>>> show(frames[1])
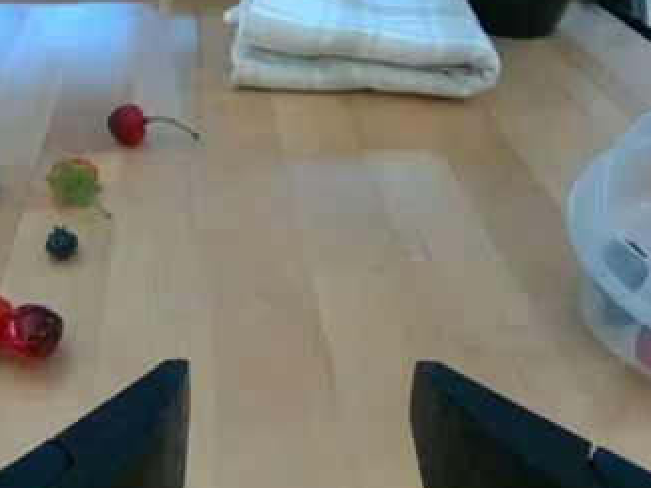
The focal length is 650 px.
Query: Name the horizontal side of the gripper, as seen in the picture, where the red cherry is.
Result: left
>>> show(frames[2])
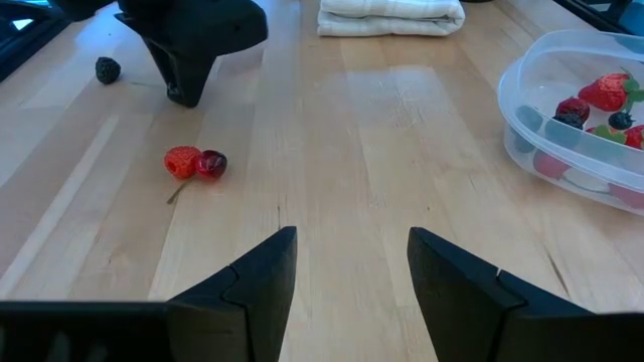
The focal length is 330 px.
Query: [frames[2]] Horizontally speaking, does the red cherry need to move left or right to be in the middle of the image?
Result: right
